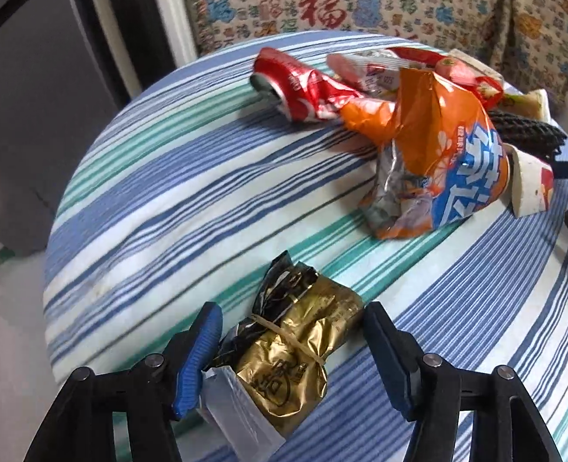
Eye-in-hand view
[INFO] the striped round table at (163, 194) range from camera: 0.19 m.
[INFO] real distance the striped round table at (163, 194) to pixel (137, 66): 0.58 m.
[INFO] pixel (212, 82) range from camera: 0.29 m.
